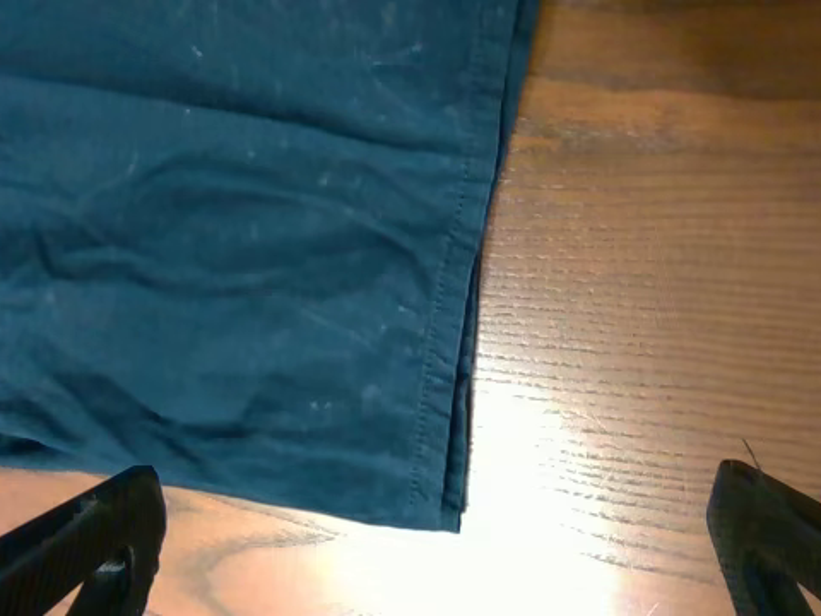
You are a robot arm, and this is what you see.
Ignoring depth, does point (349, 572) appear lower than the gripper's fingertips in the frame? Yes.
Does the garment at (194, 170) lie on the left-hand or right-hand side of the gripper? Left.
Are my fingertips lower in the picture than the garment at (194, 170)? Yes.
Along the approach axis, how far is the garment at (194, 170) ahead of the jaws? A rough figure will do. About 7in.
